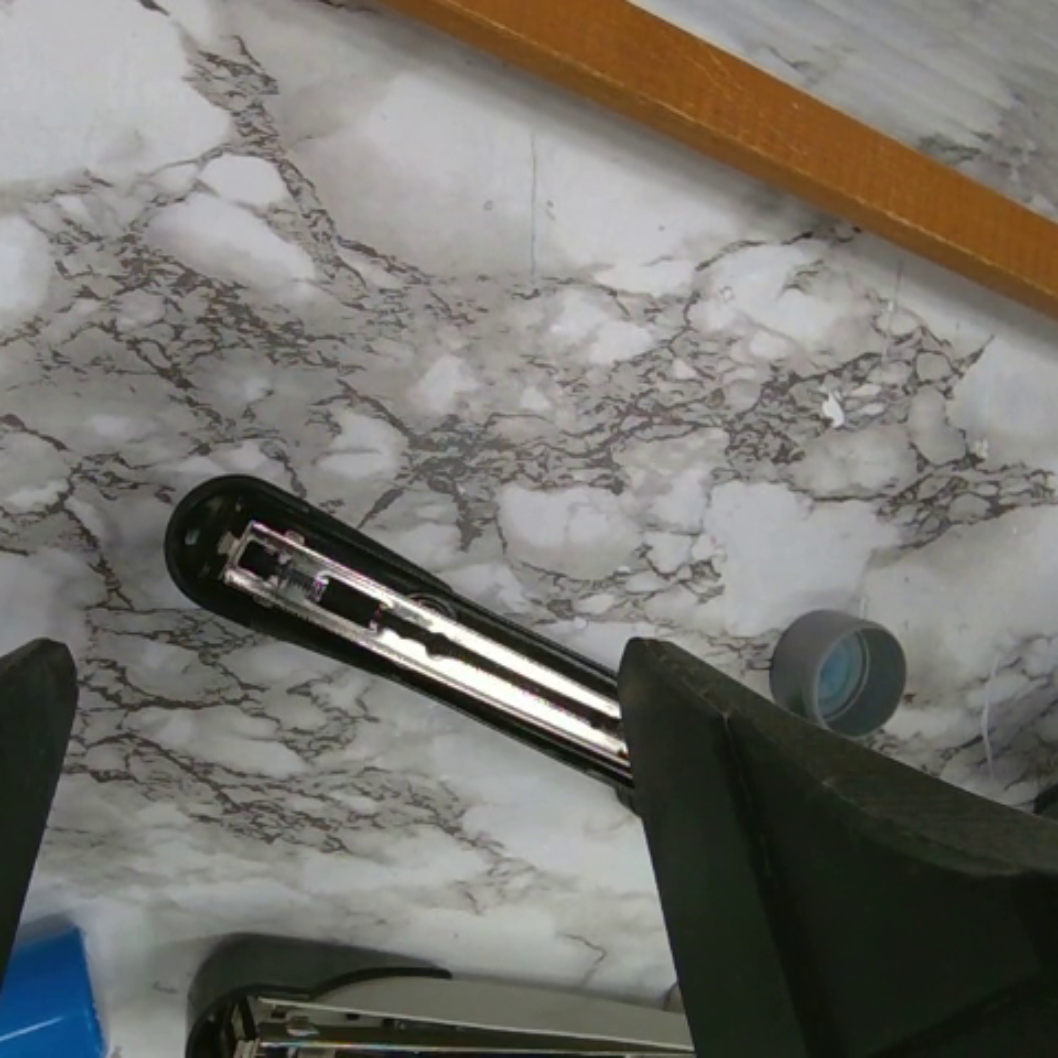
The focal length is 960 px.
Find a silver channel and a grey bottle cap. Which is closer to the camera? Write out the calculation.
Silver channel: pixel (585, 721), depth ≈ 21.9 cm
Grey bottle cap: pixel (838, 660), depth ≈ 25.3 cm
Comparison: 21.9 < 25.3
Answer: silver channel
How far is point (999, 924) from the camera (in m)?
0.061
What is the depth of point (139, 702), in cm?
20.9
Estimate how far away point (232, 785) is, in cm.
21.8
